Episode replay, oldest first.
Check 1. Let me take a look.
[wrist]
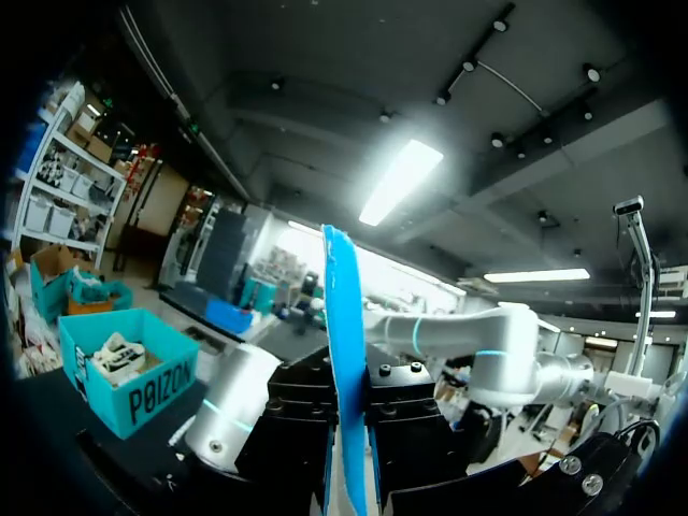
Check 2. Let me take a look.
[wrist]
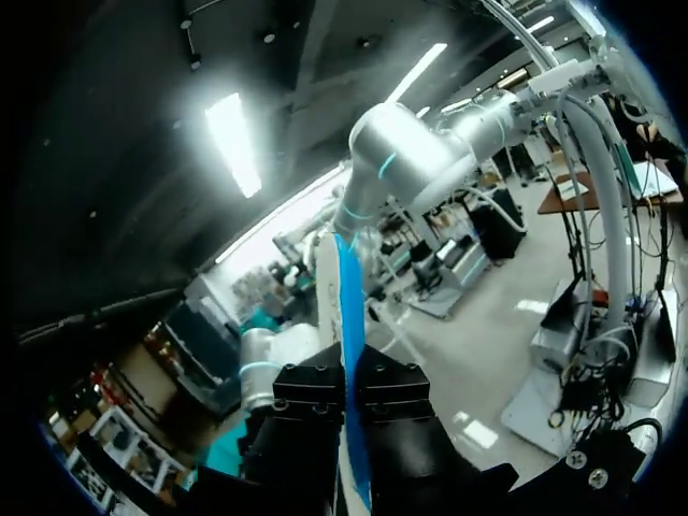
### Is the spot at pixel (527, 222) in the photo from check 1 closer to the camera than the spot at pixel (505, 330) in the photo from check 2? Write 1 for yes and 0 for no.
0

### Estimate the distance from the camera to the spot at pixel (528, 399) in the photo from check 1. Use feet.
0.8 ft

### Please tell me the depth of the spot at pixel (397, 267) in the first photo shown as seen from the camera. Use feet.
20.6 ft

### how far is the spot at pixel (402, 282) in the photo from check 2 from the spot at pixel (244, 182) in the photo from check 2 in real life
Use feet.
8.8 ft

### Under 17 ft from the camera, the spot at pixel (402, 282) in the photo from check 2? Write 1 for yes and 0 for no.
1

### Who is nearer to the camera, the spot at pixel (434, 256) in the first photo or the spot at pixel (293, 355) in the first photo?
the spot at pixel (293, 355) in the first photo

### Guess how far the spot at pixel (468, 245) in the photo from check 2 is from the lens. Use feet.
6.4 ft

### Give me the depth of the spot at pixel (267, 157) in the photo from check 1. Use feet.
14.8 ft

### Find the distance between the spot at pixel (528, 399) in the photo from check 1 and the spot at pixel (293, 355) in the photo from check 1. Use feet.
4.3 ft

